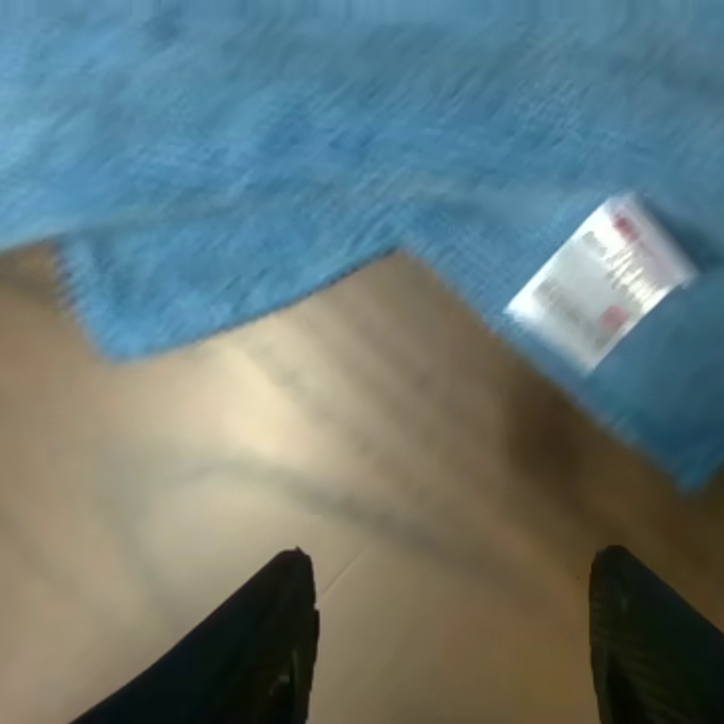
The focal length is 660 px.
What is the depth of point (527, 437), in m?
0.134
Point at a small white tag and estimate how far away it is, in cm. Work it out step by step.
Pixel: (618, 264)
Edge pixels: (542, 336), (660, 230)
Span in pixels = √((660 - 542)² + (336 - 230)²) = 159 px
Actual span ≈ 3.0 cm
Distance from the camera = focal length × actual span / span in pixels = 660 × 3.0 / 159 = 12.5 cm
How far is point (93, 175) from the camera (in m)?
0.141
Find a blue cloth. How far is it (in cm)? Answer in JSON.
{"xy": [238, 143], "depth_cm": 13.5}
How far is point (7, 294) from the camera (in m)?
0.153
